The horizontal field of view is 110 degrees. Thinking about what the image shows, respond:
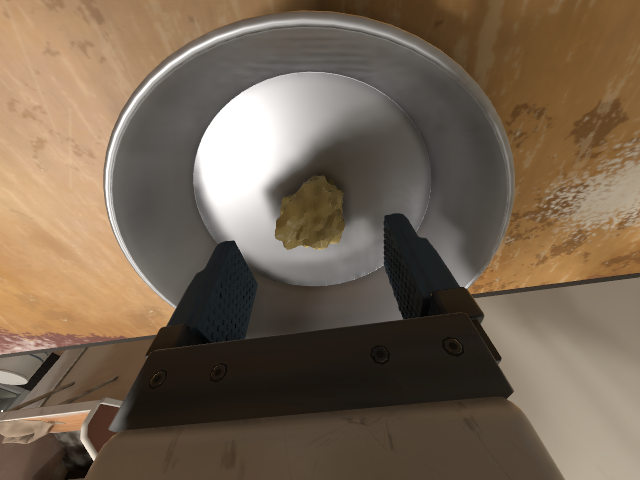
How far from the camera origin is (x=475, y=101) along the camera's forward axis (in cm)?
7.6

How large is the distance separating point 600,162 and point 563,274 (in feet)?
0.395

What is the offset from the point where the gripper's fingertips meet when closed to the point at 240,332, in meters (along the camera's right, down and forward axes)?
(-0.036, 0.038, -0.019)

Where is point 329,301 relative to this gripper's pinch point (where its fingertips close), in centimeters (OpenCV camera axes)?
(1.2, 4.8, 7.5)

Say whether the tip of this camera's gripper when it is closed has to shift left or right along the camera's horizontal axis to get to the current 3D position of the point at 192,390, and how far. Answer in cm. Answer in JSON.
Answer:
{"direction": "left", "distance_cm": 3.0}

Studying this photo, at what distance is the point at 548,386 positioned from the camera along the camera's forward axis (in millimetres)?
987

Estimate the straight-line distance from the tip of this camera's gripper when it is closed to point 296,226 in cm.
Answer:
2.1

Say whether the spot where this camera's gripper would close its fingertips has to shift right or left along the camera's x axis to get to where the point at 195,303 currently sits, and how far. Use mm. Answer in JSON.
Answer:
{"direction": "left", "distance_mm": 46}

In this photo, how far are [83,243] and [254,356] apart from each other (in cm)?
20.9

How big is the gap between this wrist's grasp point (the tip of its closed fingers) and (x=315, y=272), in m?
0.077

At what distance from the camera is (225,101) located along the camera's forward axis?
11.7cm

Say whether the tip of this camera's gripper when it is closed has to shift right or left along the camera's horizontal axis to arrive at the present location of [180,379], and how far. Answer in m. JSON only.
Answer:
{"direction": "left", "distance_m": 0.034}

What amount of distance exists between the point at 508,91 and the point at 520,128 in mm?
25

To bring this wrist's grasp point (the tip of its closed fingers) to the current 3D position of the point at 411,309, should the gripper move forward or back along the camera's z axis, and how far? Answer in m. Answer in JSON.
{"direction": "back", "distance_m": 0.041}

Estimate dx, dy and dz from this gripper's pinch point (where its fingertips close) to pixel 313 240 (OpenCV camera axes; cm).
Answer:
(-0.1, -0.7, 1.2)

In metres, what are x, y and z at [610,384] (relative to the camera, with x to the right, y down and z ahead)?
(0.948, 0.471, 0.737)

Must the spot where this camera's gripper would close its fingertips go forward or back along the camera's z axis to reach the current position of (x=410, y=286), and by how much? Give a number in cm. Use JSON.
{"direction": "back", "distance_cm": 4.4}

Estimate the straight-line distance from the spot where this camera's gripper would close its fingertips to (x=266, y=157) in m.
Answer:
0.066

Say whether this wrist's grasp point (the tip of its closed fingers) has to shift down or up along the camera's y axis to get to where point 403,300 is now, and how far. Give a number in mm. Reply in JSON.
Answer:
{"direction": "down", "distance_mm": 20}

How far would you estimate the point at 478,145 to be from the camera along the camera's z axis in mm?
96
